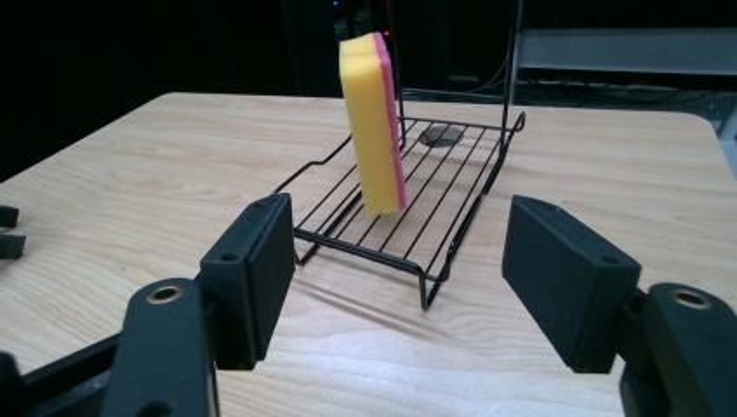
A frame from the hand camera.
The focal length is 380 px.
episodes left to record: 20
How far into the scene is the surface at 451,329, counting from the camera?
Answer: approx. 23.8 cm
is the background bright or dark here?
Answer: mostly dark
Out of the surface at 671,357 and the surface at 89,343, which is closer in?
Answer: the surface at 671,357
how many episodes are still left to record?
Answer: 20 episodes
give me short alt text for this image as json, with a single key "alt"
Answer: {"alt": "a robot gripper facing a yellow and pink sponge on a black wire rack on a wooden table"}
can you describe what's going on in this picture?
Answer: a yellow and pink sponge is standing upright on a black wire rack, which sits on a light wood table. two dark gripper fingers reach in from the bottom left and right. the background is mostly dark, with some cables visible behind the table.
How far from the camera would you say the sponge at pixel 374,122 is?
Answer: approx. 23.3 cm
